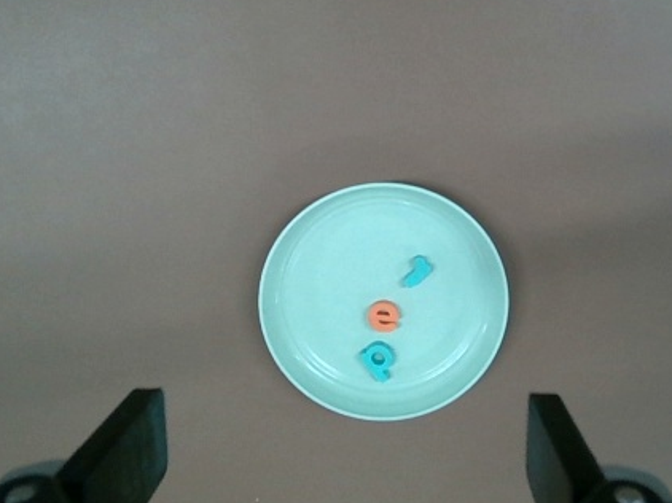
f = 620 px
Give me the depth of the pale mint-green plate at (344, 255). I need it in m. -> About 0.502 m
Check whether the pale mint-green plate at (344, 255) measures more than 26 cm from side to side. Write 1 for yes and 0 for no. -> 0
